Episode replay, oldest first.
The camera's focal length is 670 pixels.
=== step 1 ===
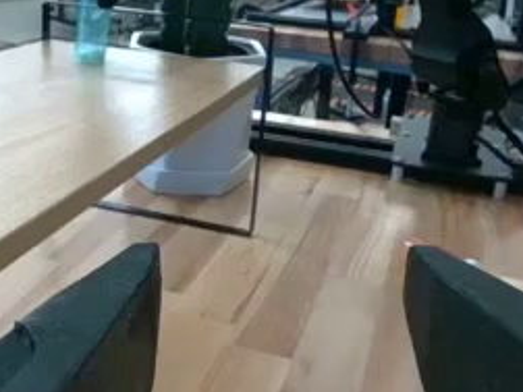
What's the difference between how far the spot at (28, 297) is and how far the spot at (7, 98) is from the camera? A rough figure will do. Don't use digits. Seven centimetres.
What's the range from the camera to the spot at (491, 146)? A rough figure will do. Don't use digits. Seventy-three centimetres.
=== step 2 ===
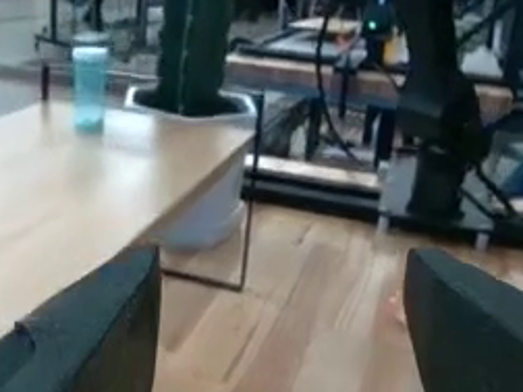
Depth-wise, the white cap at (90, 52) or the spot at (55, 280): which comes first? The spot at (55, 280).
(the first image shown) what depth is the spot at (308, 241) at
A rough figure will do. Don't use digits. Fifty-seven centimetres.
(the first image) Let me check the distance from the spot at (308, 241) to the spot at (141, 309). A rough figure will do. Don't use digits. Forty-nine centimetres.
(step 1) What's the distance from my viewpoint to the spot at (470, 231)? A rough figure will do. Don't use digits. Sixty-two centimetres.
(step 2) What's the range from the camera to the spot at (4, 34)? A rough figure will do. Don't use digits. Five hundred twenty centimetres.
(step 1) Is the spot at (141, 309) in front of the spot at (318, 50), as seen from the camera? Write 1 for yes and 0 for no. 1
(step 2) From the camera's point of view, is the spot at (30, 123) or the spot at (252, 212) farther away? The spot at (252, 212).
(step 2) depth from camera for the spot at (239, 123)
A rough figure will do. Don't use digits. Sixty-one centimetres.
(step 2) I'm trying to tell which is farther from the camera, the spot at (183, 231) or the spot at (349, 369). The spot at (183, 231).
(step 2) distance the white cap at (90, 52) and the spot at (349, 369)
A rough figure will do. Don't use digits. Thirty centimetres.
